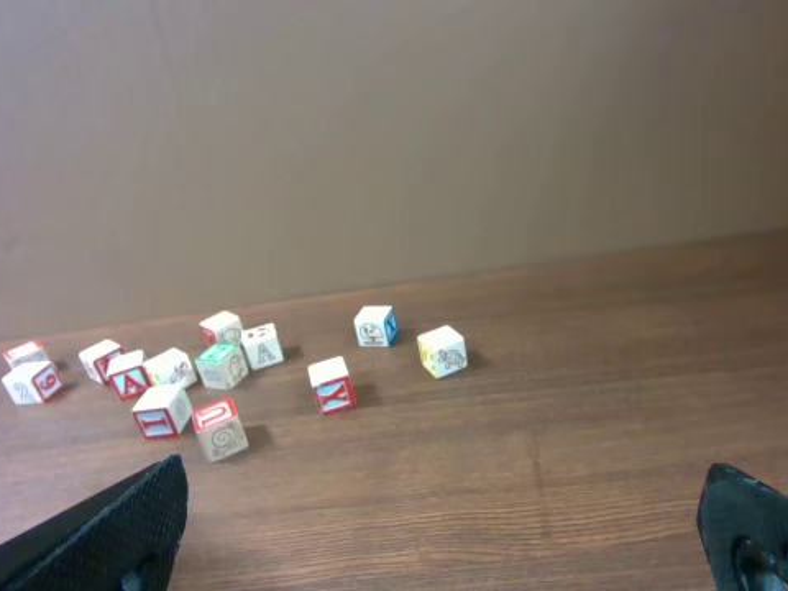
**Question:** To slide the pale cube located at (220,361) until it touches the top cube located at (376,317), which way, left or right, must the pale cube located at (220,361) be pushed as seen in the image?
(A) left (B) right
**Answer:** B

**Question:** Taking horizontal pixel position as a number rising toward the right, does the pale cube located at (220,361) score lower than the top cube located at (376,317)?
(A) yes (B) no
**Answer:** A

